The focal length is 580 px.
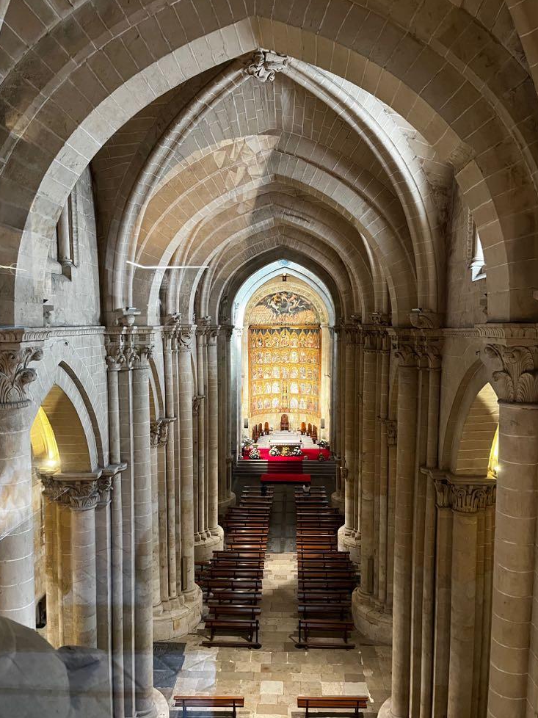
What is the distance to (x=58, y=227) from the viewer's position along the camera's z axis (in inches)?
363

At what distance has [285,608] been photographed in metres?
17.6

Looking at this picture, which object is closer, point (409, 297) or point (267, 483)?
point (409, 297)

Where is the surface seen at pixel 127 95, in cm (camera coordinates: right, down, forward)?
(-170, -316, 691)

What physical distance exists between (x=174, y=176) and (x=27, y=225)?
19.6 ft

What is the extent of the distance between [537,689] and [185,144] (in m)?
9.84

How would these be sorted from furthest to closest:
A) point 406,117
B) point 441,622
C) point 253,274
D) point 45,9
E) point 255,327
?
1. point 255,327
2. point 253,274
3. point 441,622
4. point 406,117
5. point 45,9

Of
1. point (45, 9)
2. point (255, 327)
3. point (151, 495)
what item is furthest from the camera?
point (255, 327)

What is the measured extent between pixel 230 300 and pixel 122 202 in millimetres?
18007

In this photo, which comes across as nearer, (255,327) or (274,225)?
(274,225)

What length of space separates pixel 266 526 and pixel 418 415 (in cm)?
1357

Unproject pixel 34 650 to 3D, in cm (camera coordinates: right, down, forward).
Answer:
(-89, 110, 219)

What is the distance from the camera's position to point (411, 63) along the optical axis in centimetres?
616

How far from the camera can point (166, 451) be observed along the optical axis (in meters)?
15.7

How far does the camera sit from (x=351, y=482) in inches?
830

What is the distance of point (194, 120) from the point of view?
958cm

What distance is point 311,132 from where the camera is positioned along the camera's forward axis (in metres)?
11.2

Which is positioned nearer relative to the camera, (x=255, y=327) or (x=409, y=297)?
(x=409, y=297)

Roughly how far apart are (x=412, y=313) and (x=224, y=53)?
17.6 ft

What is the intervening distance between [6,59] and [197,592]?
48.7 ft

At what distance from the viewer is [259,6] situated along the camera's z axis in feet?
20.6

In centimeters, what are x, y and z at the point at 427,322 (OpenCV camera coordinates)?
(276, -63, 1006)

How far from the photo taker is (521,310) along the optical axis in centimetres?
606
